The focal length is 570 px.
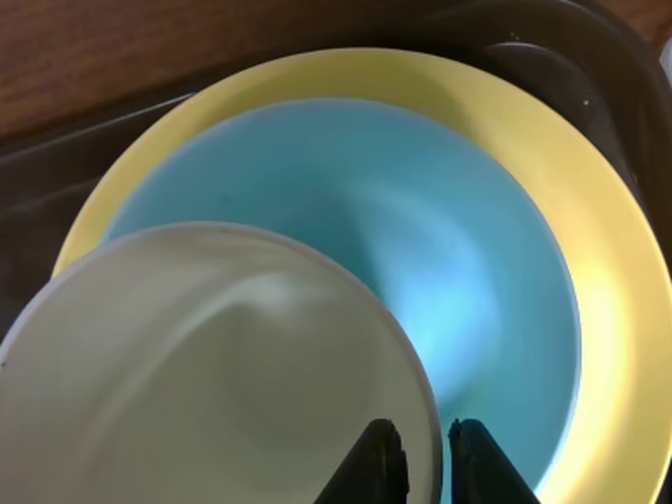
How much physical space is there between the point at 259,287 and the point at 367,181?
0.04 meters

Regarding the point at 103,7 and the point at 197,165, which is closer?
the point at 197,165

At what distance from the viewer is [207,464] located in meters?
0.14

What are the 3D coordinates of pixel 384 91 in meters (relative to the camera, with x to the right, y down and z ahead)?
(0.015, -0.048, 0.167)

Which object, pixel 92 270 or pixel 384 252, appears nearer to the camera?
pixel 92 270

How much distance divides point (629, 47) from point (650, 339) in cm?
9.3

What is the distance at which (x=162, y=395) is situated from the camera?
14.2 cm

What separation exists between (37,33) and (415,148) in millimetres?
136

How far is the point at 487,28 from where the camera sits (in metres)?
0.18

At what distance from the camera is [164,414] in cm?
14.2

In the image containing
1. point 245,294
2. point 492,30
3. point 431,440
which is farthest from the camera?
point 492,30

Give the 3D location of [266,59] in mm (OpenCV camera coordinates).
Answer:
(-22, -63, 190)

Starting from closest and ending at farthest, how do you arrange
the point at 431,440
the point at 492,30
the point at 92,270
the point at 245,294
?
the point at 431,440
the point at 92,270
the point at 245,294
the point at 492,30

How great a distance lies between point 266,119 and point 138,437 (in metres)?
0.08

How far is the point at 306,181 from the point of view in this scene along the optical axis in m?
0.16

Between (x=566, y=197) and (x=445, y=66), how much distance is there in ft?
0.17

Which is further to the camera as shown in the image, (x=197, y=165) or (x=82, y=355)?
(x=197, y=165)

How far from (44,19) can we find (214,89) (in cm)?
7.3

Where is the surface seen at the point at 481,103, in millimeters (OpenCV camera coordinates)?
(43, -44, 162)

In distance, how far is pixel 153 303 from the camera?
13.6 cm

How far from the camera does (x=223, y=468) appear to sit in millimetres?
143

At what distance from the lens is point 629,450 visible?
0.519 ft

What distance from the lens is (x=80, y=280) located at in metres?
0.12
